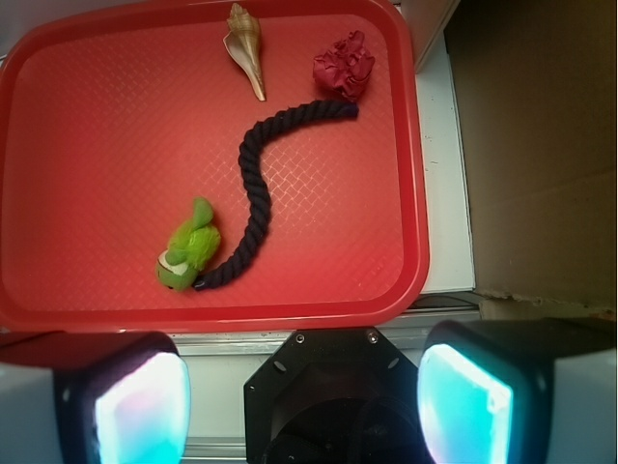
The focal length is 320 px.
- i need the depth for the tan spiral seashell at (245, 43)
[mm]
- It's about 285 mm away.
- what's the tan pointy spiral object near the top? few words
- a seashell
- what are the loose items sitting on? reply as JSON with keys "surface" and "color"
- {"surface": "tray", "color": "red"}
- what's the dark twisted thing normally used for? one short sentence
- It's a rope, normally used for tying or pulling things.
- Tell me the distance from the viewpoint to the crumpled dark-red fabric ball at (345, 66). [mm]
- Approximately 271 mm.
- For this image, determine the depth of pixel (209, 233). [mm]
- 261 mm from the camera.
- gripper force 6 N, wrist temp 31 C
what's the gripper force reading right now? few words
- 6 N
